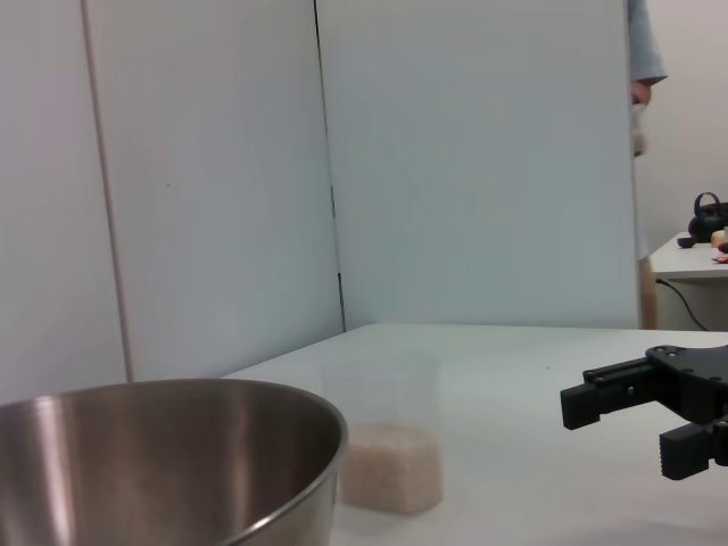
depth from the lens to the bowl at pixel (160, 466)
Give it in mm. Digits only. 323
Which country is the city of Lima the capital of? Peru
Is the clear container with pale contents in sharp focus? No, it looks blurry.
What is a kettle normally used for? Boiling water
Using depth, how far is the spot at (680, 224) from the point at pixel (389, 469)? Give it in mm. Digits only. 1884
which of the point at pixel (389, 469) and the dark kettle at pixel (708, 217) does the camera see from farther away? dark kettle
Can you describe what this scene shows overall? A shiny metal container stands on a white surface beside a clear container with something pale in it, and black gripper fingers reach in from the right. Plain white panels stand behind them. In the background, part of a person and another white table with a dark kettle-like object can be seen.
